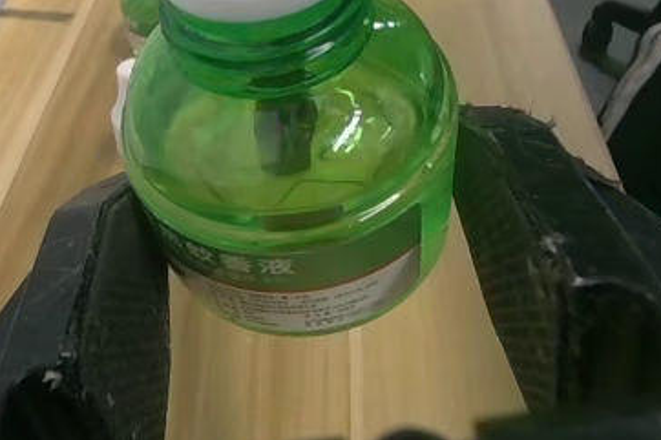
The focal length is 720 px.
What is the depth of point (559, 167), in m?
0.08
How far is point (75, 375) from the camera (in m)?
0.06
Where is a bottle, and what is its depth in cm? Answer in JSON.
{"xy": [289, 130], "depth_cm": 8.0}
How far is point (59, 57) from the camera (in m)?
0.34
